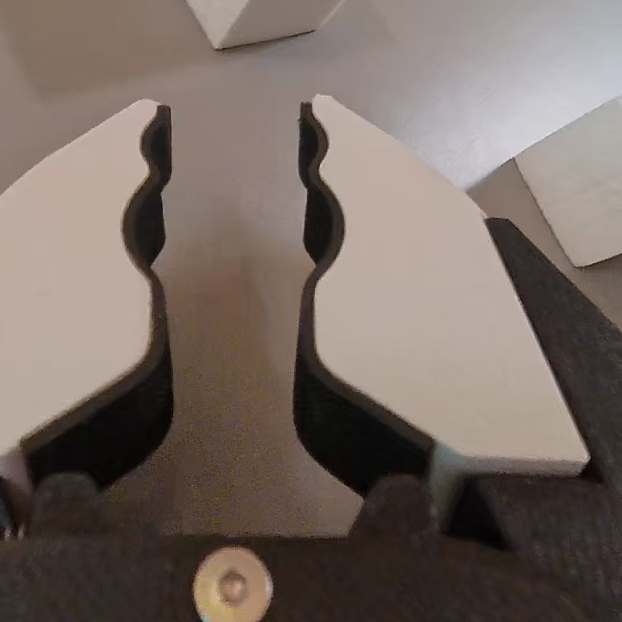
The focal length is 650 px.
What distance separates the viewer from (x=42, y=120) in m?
0.166

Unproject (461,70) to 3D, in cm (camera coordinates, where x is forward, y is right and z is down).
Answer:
(26.4, 6.3, -10.3)

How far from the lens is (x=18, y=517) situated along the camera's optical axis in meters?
0.070

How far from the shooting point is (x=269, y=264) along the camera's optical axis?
193 millimetres

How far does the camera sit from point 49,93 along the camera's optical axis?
169mm

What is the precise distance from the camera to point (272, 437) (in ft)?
0.591

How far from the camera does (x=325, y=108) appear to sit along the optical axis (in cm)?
11.6

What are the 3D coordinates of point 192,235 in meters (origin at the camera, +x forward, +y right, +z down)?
(0.182, -0.035, -0.023)

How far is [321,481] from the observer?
184 mm

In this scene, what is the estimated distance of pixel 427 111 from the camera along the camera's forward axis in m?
0.246

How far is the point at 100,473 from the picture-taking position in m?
0.076
